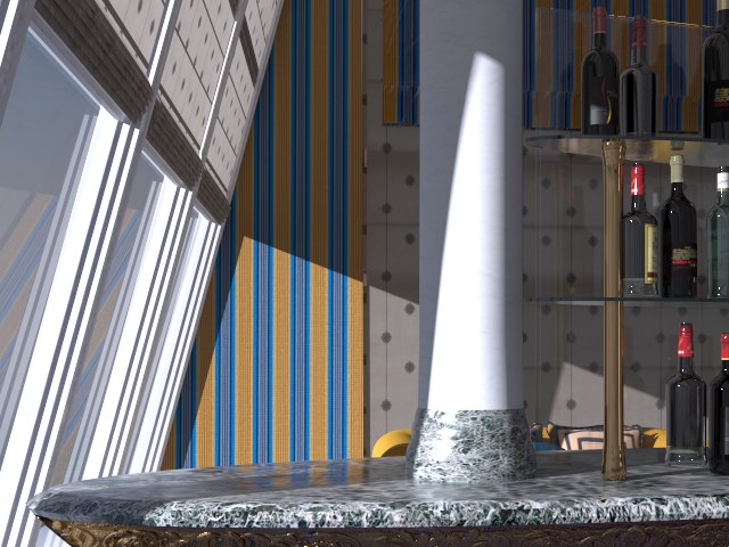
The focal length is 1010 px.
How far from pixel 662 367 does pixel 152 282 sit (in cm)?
407

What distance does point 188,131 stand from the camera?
16.8 feet

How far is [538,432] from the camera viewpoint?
1.72m

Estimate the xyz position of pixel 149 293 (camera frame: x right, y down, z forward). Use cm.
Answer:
(-113, 11, 549)

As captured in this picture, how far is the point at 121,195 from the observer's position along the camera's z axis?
4027 mm

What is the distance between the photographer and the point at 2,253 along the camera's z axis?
23597 millimetres

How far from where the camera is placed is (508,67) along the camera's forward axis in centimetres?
170

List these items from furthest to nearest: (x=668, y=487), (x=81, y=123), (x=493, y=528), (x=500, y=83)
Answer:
1. (x=81, y=123)
2. (x=500, y=83)
3. (x=668, y=487)
4. (x=493, y=528)

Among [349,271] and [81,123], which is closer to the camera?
[349,271]

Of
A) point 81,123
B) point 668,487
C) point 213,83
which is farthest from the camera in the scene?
point 81,123

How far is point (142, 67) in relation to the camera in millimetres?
3950

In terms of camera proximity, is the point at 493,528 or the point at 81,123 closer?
the point at 493,528

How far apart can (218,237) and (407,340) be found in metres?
1.47

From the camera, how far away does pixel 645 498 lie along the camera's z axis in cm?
143

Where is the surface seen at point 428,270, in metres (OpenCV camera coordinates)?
(0.11, 0.00, 1.70)

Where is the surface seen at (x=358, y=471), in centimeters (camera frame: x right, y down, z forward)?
(-1, 35, 178)

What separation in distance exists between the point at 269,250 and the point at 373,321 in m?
0.87

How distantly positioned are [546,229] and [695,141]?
0.96 feet

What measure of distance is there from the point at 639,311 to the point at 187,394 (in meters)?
5.50

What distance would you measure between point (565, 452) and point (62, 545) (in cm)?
1029

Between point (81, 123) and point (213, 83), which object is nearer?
point (213, 83)

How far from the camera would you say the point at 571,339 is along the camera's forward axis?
174 cm

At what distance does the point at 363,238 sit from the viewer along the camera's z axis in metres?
7.20
